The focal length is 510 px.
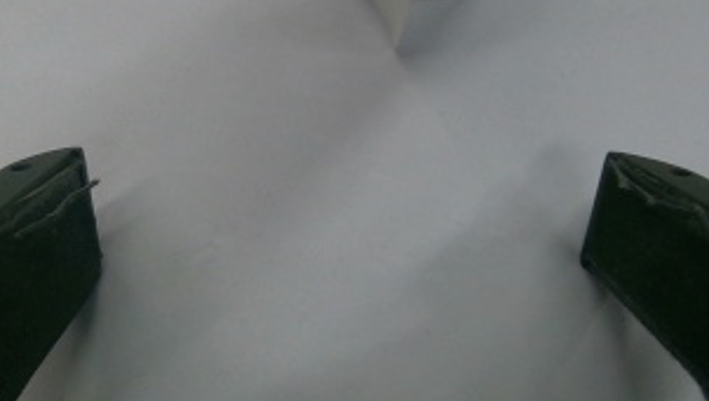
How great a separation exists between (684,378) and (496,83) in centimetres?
6.7

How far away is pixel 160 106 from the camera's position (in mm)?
105

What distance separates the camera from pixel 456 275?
0.10m

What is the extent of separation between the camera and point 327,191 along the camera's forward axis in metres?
0.10

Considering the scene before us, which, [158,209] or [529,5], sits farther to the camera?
[529,5]

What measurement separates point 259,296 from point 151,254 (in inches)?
0.87

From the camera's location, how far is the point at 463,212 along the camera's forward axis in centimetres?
10.4

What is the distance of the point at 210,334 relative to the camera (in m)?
0.09

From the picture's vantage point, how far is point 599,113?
117 mm

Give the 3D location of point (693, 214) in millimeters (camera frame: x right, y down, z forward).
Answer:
(45, 2, 72)

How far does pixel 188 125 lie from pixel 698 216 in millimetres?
88

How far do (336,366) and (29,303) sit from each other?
50 millimetres

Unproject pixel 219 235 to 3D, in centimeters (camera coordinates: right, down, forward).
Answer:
(-2.6, 0.7, 9.6)

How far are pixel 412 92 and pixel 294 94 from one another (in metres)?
0.03

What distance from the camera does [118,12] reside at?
112 mm

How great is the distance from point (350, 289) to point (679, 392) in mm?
61

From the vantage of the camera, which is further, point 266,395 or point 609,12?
point 609,12

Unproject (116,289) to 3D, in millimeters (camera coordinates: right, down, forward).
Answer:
(-43, 16, 90)

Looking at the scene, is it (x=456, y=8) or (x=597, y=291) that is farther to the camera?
(x=456, y=8)

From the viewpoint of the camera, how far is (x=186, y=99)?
10.6 centimetres

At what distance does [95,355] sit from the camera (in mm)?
86
